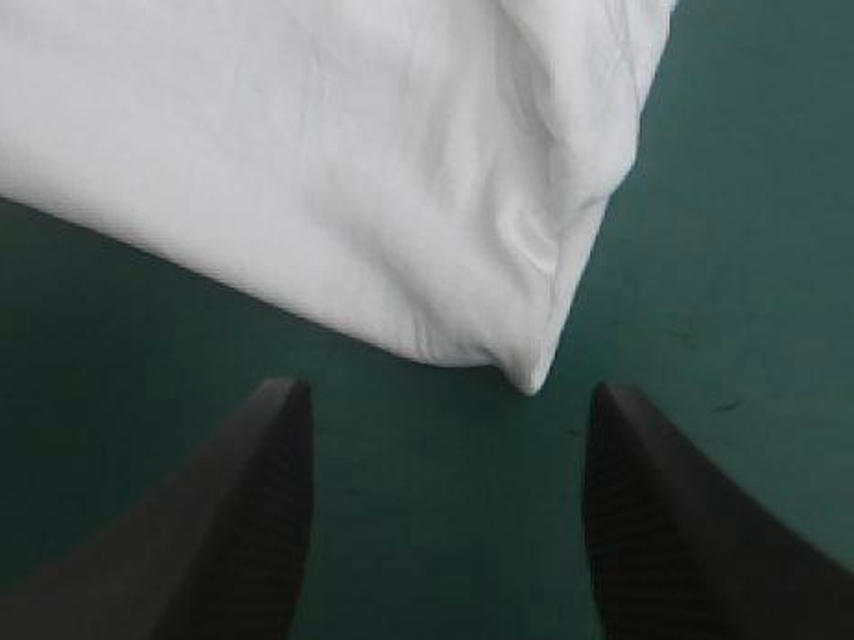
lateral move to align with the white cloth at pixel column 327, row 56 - left: 3 cm
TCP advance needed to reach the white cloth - 17 cm
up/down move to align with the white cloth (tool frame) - up: 2 cm
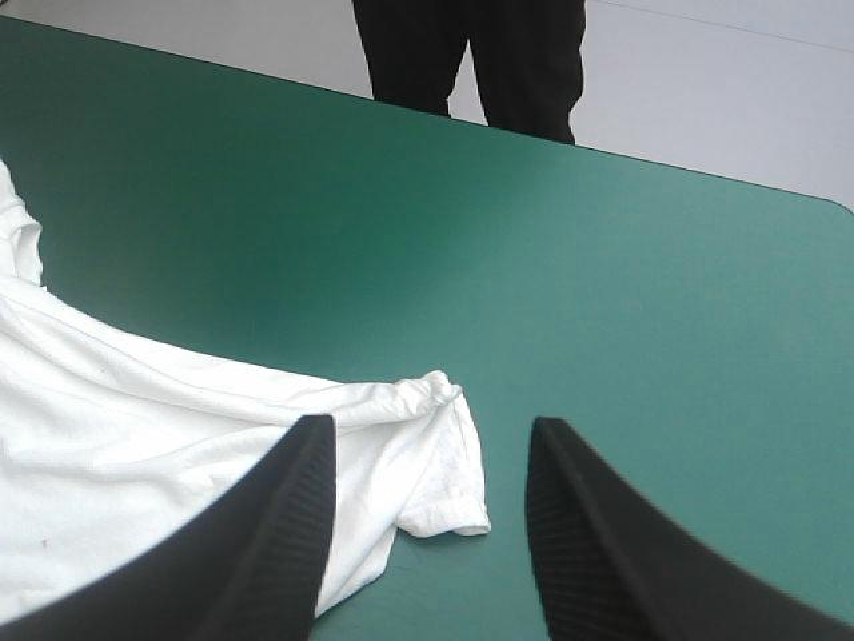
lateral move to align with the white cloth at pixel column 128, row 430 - left: 21 cm
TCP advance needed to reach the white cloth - 31 cm
